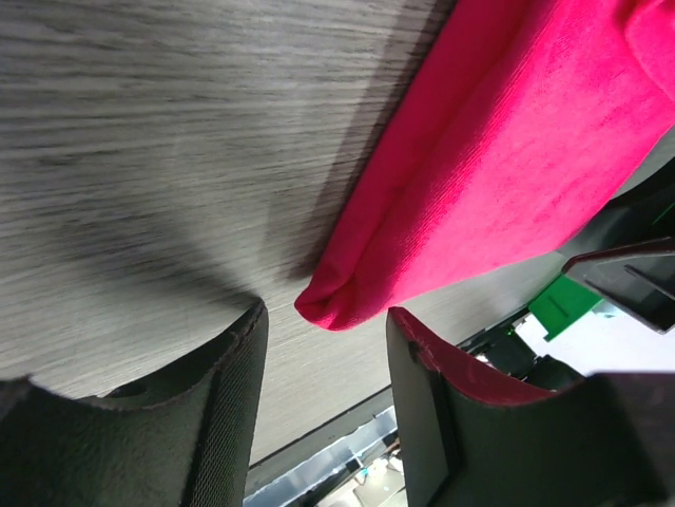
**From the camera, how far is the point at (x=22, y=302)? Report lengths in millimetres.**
88 millimetres or so.

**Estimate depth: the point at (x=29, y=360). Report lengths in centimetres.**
Maybe 10.2 centimetres.

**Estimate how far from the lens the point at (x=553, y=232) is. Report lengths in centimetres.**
Approximately 25.5 centimetres.

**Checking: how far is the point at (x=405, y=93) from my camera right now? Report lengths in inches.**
Somewhere near 4.3 inches.

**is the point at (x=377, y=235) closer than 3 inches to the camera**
no

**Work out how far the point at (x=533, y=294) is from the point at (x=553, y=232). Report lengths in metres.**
0.393 metres or so.

